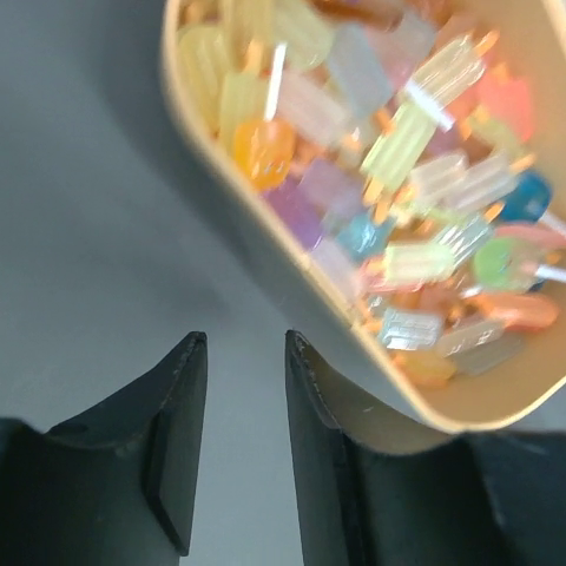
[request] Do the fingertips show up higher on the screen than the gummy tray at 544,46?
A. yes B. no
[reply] B
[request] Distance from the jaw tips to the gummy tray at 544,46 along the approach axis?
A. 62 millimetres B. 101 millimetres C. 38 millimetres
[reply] A
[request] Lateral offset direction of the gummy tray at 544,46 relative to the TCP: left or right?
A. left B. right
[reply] B
